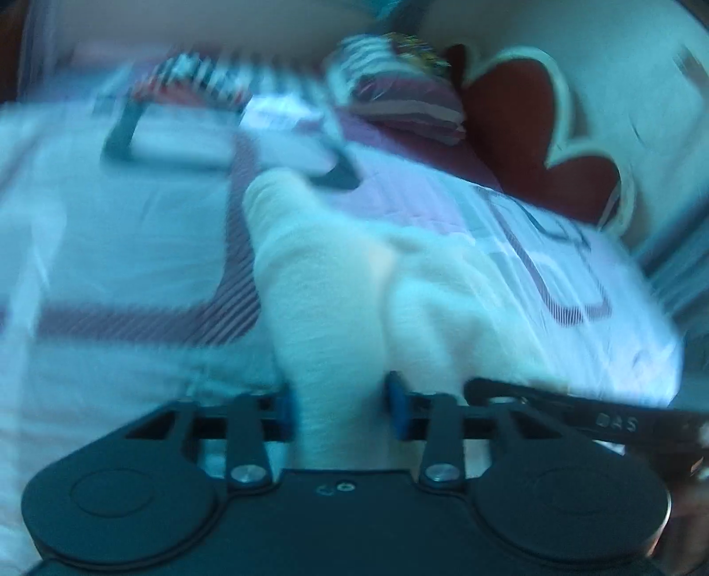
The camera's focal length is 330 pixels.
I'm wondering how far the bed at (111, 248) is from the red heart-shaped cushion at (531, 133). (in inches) 54.3 inches
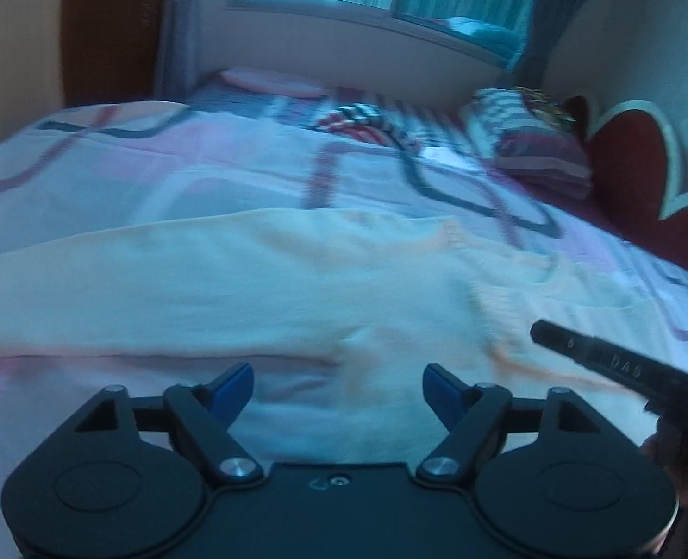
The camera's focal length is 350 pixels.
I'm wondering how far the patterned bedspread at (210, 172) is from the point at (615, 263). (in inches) 22.5 inches
